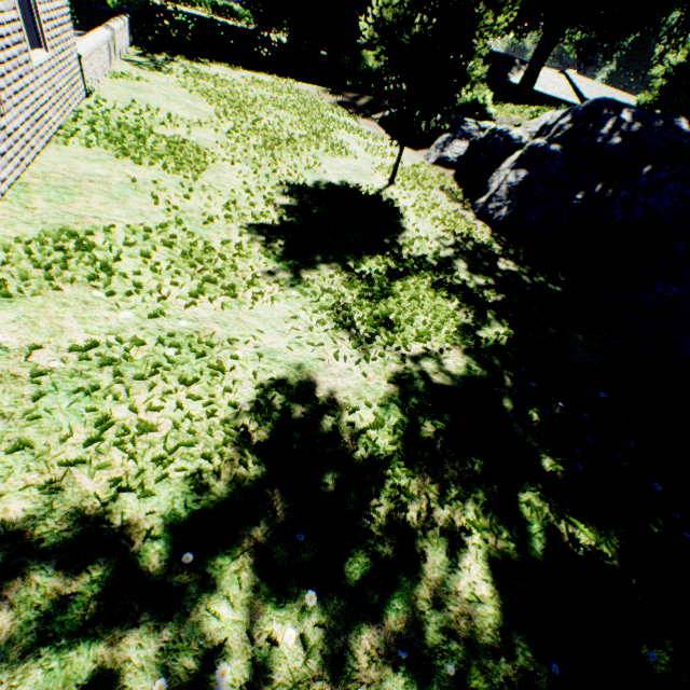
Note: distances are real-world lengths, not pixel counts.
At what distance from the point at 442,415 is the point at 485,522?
1.07 meters

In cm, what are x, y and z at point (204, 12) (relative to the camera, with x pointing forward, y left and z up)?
(4981, 2031, 4802)

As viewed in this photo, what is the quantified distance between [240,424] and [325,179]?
22.9 ft

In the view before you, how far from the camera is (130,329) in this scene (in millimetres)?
3117

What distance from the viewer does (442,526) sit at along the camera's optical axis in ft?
9.04

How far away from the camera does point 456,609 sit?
240cm

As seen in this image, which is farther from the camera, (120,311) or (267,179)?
(267,179)

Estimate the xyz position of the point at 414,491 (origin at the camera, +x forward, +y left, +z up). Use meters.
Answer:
(2.97, -0.60, -1.26)

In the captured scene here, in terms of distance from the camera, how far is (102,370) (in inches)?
107

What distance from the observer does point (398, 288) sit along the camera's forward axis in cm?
536

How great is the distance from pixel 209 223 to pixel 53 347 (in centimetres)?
302

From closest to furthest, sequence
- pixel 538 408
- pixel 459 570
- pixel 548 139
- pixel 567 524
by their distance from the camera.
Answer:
1. pixel 459 570
2. pixel 567 524
3. pixel 538 408
4. pixel 548 139

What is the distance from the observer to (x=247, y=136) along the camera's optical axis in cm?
888

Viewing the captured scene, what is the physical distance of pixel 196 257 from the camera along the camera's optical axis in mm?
4223

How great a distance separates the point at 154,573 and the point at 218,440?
92 cm

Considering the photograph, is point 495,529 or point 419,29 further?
point 419,29

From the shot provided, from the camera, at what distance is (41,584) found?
1.79 metres

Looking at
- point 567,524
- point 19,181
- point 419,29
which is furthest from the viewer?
point 419,29

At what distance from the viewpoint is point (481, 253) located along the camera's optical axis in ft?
23.5

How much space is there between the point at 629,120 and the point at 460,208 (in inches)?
183

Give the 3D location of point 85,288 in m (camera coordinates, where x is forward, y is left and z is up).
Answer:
(3.31, 2.49, 0.54)

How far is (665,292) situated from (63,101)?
37.8ft

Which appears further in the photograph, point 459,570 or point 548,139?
point 548,139
